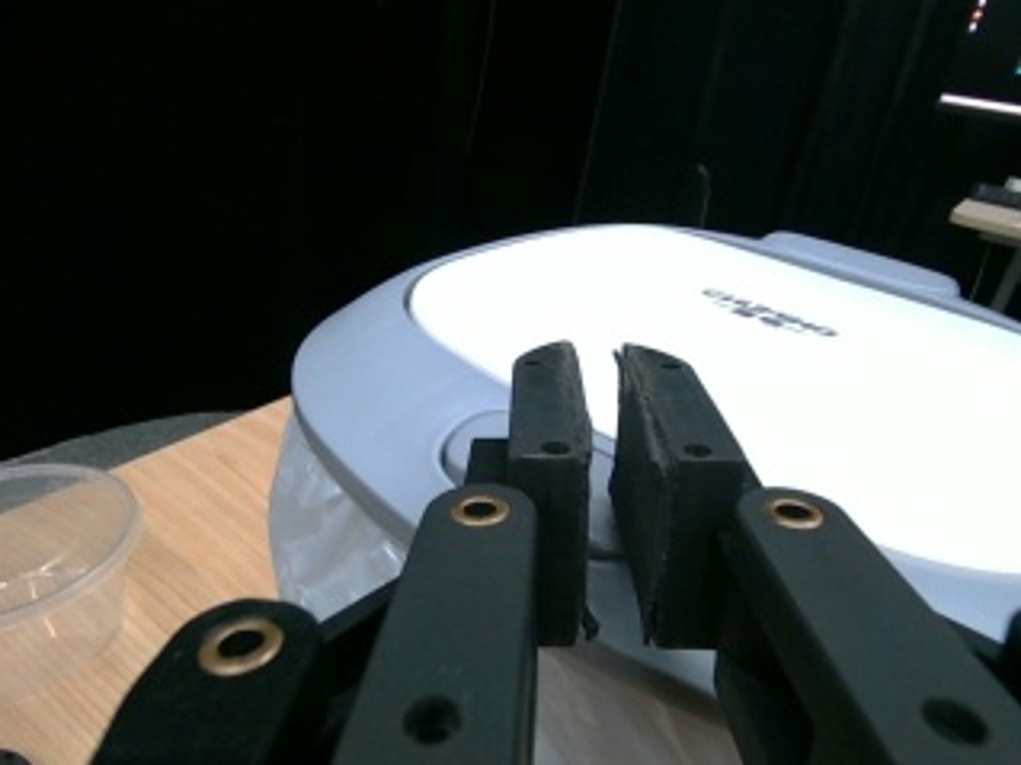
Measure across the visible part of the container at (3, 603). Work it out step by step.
Actual size ≈ 11.9 cm
Edges: (3, 468), (3, 699)
Apparent size = 699 − 468 = 231 px
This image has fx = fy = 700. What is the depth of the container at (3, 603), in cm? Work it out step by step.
Distance from the camera = focal length × actual size ÷ apparent size = 700 × 11.9 ÷ 231 = 36.1 cm
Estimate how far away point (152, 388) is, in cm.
121.8
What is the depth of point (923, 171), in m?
1.760
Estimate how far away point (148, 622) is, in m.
0.378
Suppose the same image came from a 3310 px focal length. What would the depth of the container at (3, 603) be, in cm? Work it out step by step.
Distance from the camera = focal length × actual size ÷ apparent size = 3310 × 11.9 ÷ 231 = 170.5 cm
